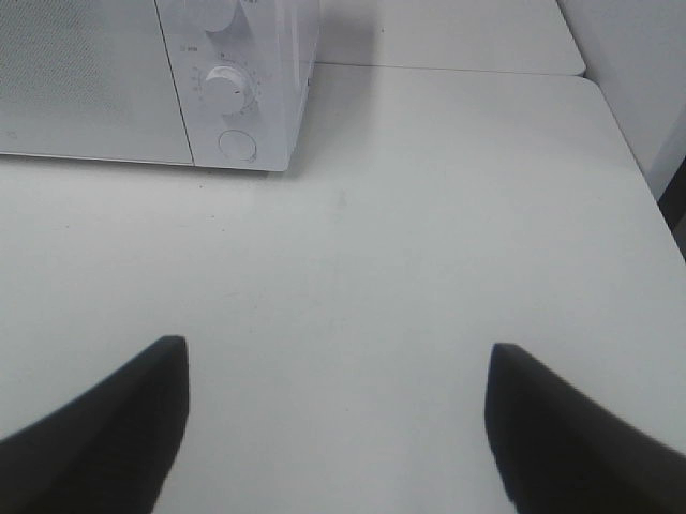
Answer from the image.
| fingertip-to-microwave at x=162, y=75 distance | 16 inches |
